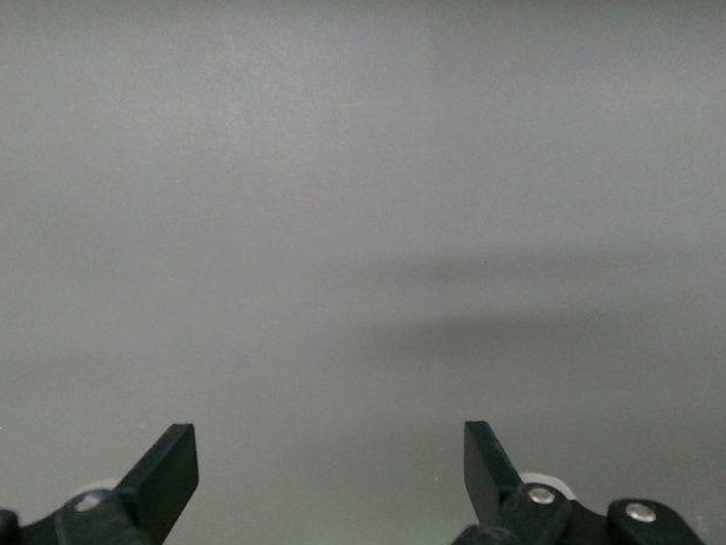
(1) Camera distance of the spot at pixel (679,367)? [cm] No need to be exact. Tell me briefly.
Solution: Looks like 56 cm.
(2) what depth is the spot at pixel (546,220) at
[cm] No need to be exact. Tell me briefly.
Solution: 52 cm from the camera.
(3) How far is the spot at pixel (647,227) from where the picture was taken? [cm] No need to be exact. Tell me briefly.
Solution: Looks like 52 cm.
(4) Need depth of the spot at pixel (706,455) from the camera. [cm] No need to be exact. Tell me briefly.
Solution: It's 59 cm away.
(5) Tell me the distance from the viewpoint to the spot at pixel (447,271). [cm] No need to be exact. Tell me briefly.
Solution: That's 54 cm.
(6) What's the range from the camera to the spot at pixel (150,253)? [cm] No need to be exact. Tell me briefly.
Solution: The depth is 53 cm.
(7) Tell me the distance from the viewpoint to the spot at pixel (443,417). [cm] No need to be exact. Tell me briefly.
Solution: That's 58 cm.
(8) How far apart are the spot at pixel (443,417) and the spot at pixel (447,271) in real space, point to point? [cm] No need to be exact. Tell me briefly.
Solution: Straight line: 19 cm.
